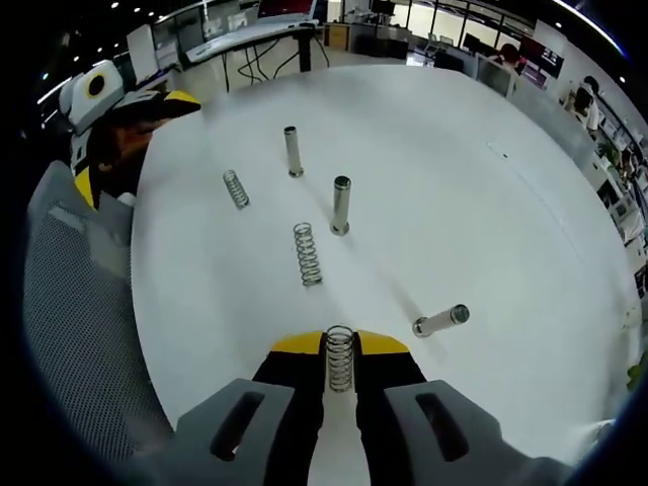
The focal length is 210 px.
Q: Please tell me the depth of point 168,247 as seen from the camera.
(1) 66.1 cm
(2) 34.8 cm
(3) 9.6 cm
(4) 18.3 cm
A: 4
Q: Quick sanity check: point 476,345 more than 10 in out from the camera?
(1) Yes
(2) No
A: 2
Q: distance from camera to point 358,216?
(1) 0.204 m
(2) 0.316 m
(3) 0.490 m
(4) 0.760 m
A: 1
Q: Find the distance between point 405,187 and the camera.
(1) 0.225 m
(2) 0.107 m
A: 1
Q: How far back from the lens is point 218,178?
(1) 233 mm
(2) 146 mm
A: 1
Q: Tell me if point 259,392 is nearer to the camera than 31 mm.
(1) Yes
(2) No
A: 2
